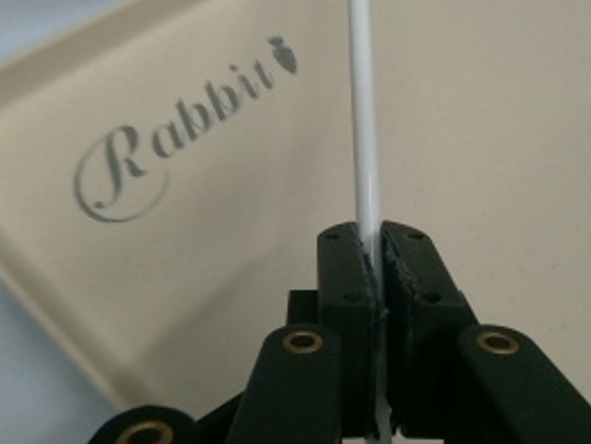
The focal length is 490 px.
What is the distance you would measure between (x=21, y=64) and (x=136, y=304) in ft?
0.30

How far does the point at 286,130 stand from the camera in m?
0.18

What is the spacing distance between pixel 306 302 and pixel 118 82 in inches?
5.17

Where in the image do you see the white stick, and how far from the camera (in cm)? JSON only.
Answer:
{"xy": [361, 107], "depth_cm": 12.2}

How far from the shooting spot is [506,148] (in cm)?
18.8

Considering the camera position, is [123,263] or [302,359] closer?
[302,359]

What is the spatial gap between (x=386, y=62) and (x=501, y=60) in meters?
0.05

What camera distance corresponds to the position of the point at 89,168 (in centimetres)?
16.4

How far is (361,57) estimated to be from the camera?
126 millimetres

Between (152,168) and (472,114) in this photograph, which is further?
(472,114)

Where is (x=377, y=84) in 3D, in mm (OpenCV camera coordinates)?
(33, -55, 196)

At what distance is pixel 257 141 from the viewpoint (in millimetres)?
176

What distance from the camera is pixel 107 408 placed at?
0.433ft

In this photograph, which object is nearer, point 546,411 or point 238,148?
point 546,411

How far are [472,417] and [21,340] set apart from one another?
123mm

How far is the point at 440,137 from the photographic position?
18.7 centimetres

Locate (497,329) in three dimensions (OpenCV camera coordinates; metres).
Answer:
(0.031, 0.017, 0.074)

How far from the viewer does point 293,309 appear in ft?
0.29
